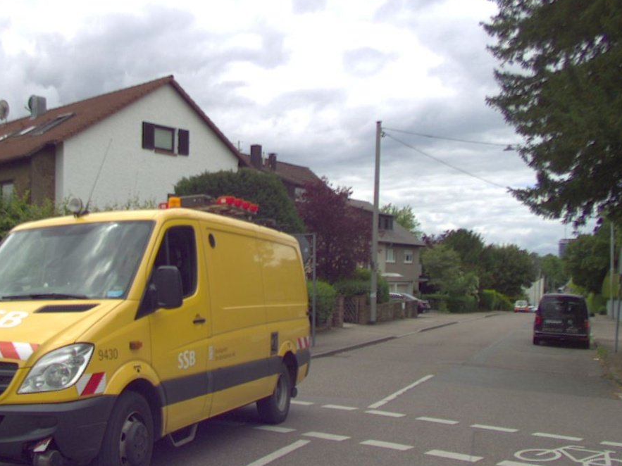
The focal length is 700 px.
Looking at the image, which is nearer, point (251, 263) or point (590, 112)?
point (251, 263)

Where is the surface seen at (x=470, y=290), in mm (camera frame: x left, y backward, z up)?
(-13326, -63616, -4871)

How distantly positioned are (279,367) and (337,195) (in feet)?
88.6

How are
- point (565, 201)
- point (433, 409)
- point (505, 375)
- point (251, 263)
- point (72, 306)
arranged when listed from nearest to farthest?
1. point (72, 306)
2. point (251, 263)
3. point (433, 409)
4. point (565, 201)
5. point (505, 375)

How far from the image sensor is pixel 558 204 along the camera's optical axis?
14271 millimetres

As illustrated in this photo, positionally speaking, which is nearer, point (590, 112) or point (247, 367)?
point (247, 367)

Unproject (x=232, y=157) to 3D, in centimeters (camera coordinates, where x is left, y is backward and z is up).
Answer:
(345, -3080, 319)

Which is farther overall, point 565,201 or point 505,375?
point 505,375

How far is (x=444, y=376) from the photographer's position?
15.6 m

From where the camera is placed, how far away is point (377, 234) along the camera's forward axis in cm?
3321

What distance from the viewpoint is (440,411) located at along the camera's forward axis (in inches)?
409

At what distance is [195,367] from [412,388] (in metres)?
7.77

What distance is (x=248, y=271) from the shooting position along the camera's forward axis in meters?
7.58

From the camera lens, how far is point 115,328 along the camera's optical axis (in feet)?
16.4

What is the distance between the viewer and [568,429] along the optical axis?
952cm

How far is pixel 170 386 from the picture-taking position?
5.59m

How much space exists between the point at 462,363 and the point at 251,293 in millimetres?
12601

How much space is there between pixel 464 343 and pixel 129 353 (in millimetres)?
23833

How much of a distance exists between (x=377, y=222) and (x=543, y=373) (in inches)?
640

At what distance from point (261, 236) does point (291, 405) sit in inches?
87.2

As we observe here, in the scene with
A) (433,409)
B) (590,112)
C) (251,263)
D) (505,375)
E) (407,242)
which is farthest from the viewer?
(407,242)

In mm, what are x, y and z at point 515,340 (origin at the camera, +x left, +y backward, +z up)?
(-8156, -30518, -4318)

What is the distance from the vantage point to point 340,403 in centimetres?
1077
